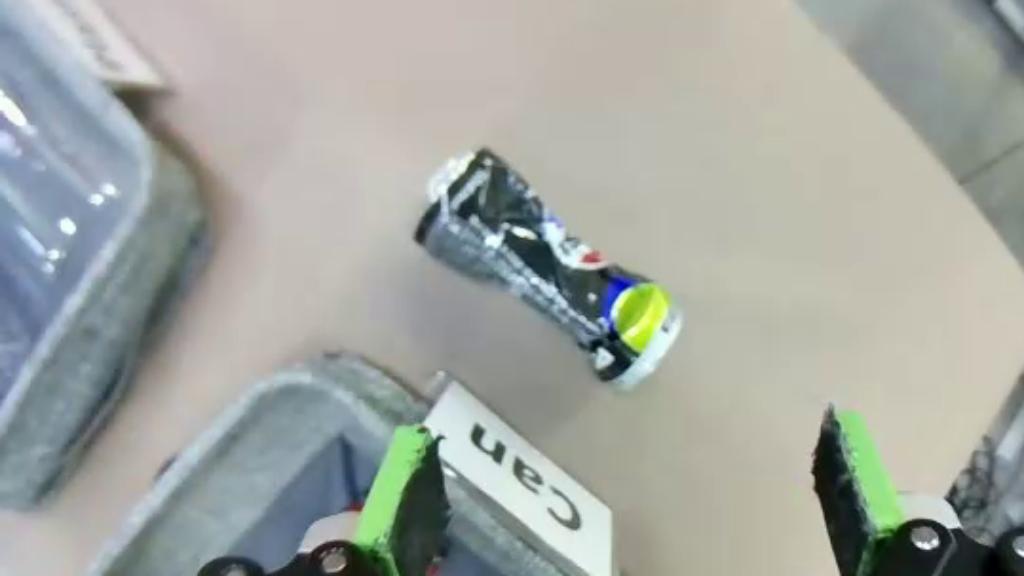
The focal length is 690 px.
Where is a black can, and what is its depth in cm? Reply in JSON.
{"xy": [548, 268], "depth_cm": 31.3}
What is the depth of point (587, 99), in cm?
37.2
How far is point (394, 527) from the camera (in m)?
0.109
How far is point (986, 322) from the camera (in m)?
0.429
